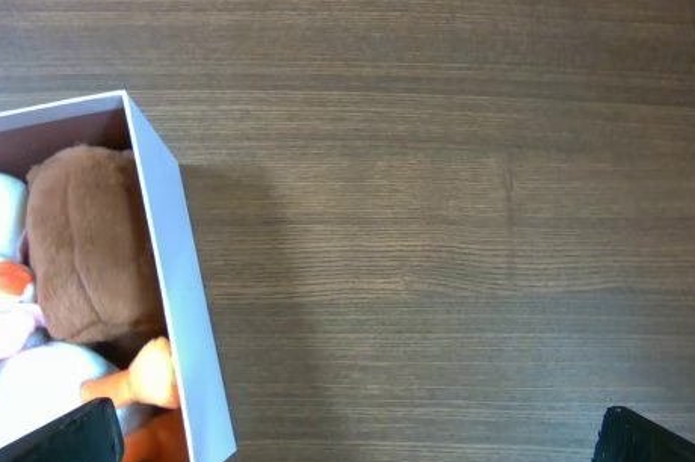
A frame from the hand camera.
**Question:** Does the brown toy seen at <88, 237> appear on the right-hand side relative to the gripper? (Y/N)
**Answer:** N

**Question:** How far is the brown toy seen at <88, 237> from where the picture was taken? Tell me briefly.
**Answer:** Depth: 9.2in.

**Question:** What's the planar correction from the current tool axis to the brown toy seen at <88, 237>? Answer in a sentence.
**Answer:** Shift 5.3in left and 0.9in down.

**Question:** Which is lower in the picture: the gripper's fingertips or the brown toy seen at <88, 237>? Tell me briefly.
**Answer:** The gripper's fingertips are lower in the picture.

